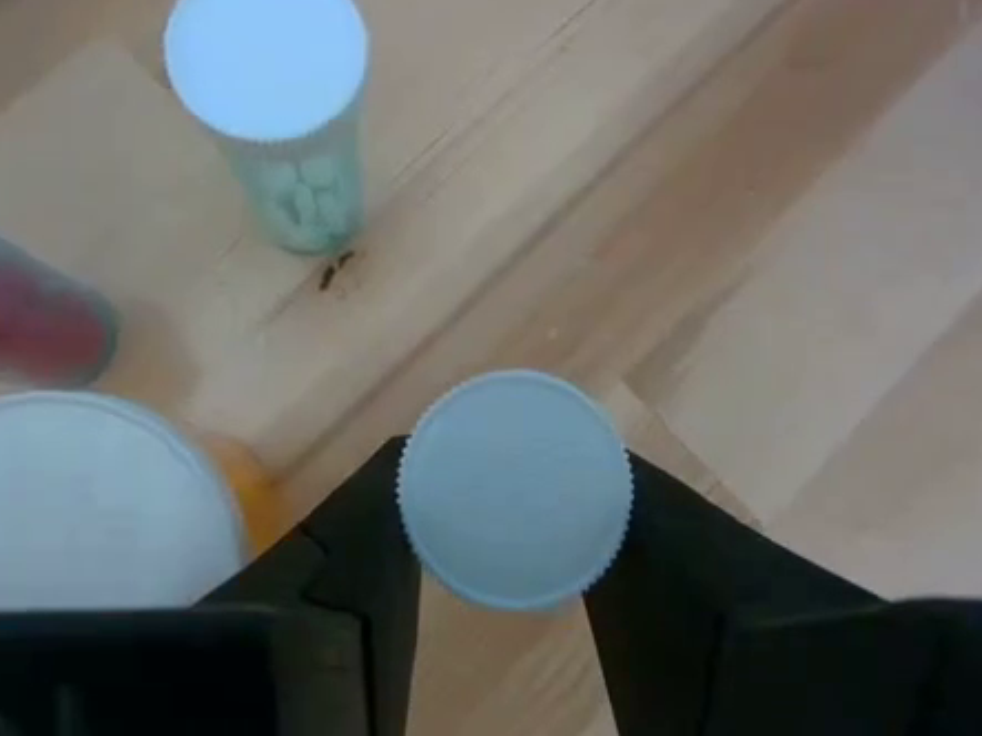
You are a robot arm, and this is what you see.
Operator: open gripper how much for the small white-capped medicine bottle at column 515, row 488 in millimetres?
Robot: 26 millimeters
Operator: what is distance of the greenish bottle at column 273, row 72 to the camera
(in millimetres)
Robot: 89 millimeters
